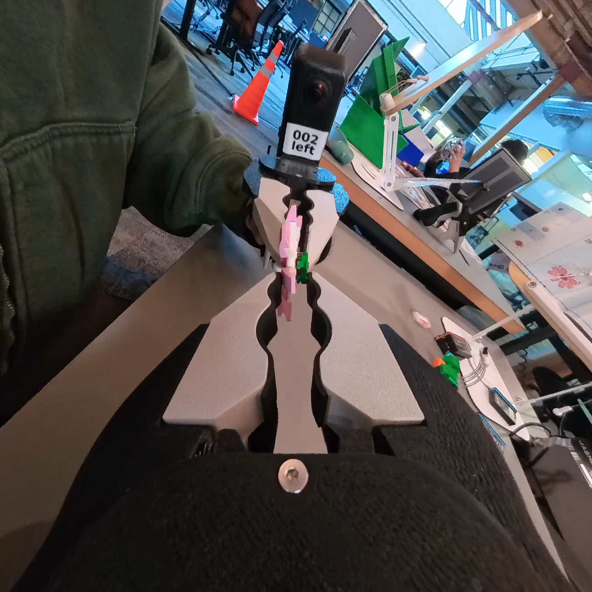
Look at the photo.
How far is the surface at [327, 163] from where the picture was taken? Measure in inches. About 20.1 in.
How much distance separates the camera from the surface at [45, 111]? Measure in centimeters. About 14.3 cm.
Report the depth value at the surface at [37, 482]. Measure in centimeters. About 12.6 cm.
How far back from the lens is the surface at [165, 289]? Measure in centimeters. About 23.0 cm.
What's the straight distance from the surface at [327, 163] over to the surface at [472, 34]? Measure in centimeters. About 723.9 cm.
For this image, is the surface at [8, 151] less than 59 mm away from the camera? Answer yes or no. No.
